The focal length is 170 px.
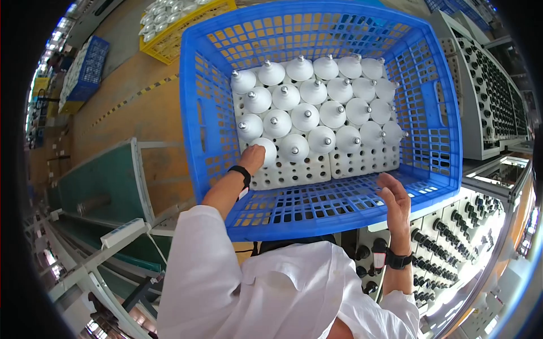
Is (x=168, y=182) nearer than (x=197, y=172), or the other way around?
(x=197, y=172)

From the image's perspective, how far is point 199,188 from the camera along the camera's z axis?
395 mm

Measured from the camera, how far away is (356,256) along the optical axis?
1.954 feet

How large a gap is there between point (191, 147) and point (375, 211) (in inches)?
19.28

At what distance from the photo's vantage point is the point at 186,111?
36.3 cm

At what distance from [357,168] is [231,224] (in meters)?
0.581

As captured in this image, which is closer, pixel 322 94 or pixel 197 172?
pixel 197 172

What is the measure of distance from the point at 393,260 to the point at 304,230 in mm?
231

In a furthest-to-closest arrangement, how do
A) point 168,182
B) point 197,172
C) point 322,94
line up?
1. point 168,182
2. point 322,94
3. point 197,172

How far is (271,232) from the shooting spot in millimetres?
412

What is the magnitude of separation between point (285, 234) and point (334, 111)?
532mm

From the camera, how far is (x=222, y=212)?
1.139 ft

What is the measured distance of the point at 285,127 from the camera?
70.1 centimetres

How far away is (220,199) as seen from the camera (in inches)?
14.19

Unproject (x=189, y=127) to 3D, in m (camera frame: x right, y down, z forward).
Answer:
(-0.223, -0.103, 0.375)

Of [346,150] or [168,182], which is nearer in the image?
[346,150]

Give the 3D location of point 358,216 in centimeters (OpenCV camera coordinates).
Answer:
(19.4, 11.9, 39.6)

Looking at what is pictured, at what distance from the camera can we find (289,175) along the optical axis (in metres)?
0.758

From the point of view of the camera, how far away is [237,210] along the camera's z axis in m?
0.577

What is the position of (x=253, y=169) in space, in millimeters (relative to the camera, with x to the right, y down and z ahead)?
(-84, 0, 513)

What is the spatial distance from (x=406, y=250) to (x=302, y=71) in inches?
28.13

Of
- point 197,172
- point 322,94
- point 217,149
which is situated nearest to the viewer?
point 197,172

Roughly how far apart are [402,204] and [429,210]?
464 mm
